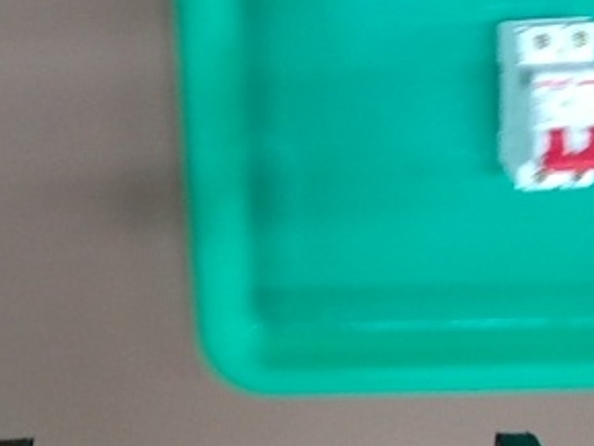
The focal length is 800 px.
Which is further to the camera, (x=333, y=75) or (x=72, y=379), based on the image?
(x=72, y=379)

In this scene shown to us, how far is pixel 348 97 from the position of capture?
0.403 meters

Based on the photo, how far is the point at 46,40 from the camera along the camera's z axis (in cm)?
39.4

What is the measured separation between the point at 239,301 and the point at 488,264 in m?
0.136

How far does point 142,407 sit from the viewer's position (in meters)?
0.470

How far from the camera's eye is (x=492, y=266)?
0.436 m

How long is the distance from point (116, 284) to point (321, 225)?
118mm

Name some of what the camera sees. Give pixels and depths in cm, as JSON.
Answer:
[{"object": "circuit breaker", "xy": [558, 101], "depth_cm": 33.7}, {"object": "green tray", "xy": [333, 181], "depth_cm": 41.9}]

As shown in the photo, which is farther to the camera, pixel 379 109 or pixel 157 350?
pixel 157 350

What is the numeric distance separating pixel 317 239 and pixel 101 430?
0.174 metres

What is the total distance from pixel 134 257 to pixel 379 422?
6.73 inches

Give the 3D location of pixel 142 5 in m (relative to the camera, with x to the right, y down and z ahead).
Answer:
(-0.076, -0.108, 0.387)

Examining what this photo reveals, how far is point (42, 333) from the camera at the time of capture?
0.453m

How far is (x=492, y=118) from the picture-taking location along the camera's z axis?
0.406m

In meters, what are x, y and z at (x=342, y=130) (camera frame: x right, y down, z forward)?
(0.023, -0.048, 0.409)

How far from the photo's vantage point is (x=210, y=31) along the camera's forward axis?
372 millimetres

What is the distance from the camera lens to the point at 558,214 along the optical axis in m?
0.425
